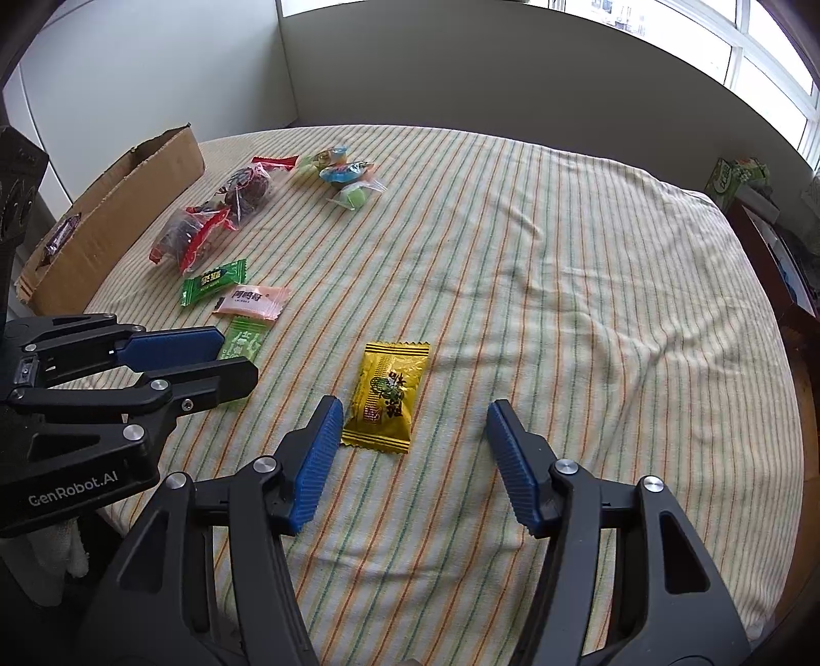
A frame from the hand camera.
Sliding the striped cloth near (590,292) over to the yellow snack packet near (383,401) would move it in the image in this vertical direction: down.
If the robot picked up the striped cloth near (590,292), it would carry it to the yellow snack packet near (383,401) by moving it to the left in the frame.
